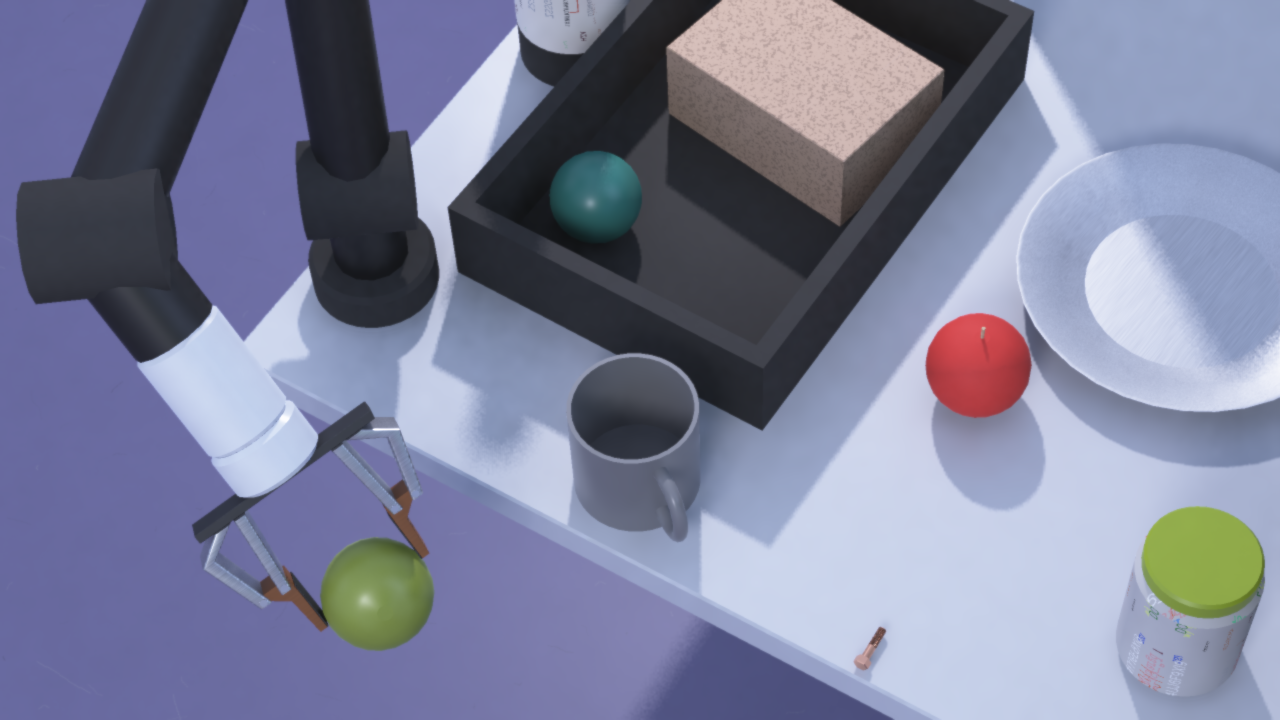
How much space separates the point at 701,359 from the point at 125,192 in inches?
18.04

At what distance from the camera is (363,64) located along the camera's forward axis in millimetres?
1554

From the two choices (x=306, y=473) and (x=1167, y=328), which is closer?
(x=1167, y=328)

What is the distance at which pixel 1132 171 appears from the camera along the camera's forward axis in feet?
5.696

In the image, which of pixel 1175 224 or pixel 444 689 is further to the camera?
pixel 444 689

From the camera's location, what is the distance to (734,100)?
1.724 meters

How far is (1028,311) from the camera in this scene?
165.8cm

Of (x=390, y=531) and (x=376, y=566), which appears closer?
(x=376, y=566)

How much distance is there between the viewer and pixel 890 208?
166.3 centimetres

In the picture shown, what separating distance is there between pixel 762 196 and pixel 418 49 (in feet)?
3.841

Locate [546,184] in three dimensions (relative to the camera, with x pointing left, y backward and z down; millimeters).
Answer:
(69, -1757, -130)

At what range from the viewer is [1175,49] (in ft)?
5.993

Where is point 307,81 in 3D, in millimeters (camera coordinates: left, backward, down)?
(218, -1561, -183)

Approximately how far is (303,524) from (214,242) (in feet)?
1.301

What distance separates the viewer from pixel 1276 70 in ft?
5.941

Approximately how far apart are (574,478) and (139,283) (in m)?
0.387

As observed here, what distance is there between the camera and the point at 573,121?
174.8cm
